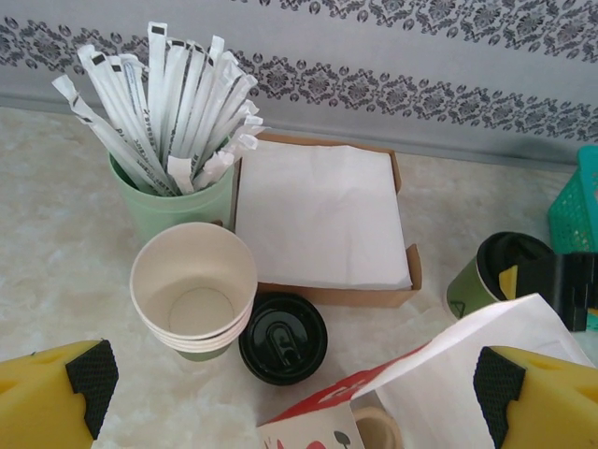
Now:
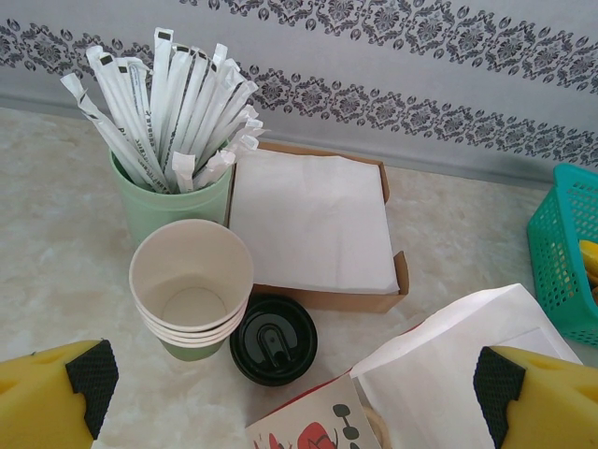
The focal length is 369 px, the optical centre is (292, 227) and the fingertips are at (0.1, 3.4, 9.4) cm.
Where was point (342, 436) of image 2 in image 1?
out of view
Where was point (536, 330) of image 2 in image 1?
[556, 344]
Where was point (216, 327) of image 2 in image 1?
[221, 333]
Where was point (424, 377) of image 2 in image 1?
[437, 383]
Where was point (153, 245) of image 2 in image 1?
[154, 250]
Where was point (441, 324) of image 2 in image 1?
[454, 336]
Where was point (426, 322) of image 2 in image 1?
[438, 336]
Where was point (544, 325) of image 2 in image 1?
[564, 338]
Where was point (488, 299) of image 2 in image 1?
[503, 310]
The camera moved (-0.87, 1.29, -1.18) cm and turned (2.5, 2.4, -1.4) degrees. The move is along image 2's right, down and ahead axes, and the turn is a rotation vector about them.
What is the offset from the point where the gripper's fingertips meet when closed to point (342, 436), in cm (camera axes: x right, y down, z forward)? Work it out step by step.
Match in image 1: out of view, so can't triangulate
Depth by eye ≈ 15.6 cm
Right of the camera = (x - centre x) * depth / focal length = (342 - 292) * 15.6 / 369 = 2.1 cm
Down from the camera = (y - centre y) * depth / focal length = (436 - 227) * 15.6 / 369 = 8.8 cm
From the fingertips = (right, down, depth) - fingertips = (2.1, 8.8, 15.6) - (0.1, 3.4, 9.4) = (2.0, 5.4, 6.2) cm
Would closing now pinch that exact spot? no
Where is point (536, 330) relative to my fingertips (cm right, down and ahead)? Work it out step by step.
Match in image 1: (556, 344)
Lens distortion: small
Without the rotation = (556, 344) rotated by (-2.5, -2.4, 1.4) degrees = (534, 365)
Parallax in y = 365 - 330 = 35 px
Pixels from centre = 365 - 227 = 138 px
Depth = (focal length * move down - pixels from centre * move ahead) / parallax = (369 * 1.29 - 138 * (-1.18)) / 35 = (476.01 - (-162.84)) / 35 = 638.85 / 35 = 18.3 cm
Right of the camera ≈ 12.3 cm
Down from the camera ≈ 5.2 cm
From the fingertips = (right, down, depth) - fingertips = (12.3, 5.2, 18.3) - (0.1, 3.4, 9.4) = (12.2, 1.8, 8.9) cm
Would closing now pinch that exact spot? no
